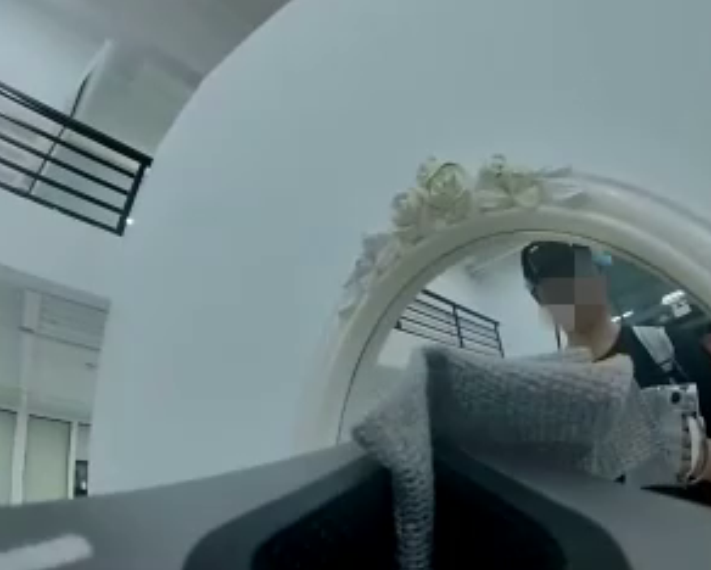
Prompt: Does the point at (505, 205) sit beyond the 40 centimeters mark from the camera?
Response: no

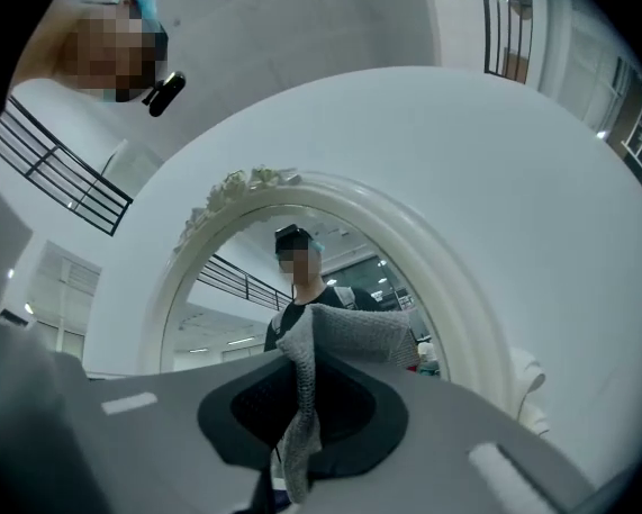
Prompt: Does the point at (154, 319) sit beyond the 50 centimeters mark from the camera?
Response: no

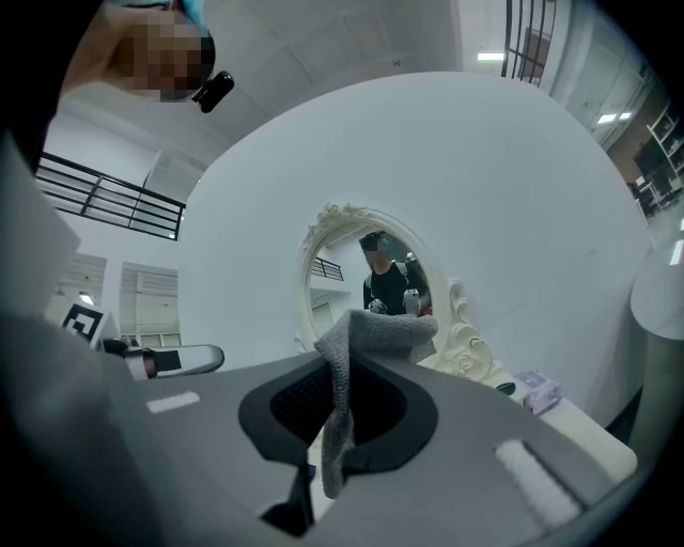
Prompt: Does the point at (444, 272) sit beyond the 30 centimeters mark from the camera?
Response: yes

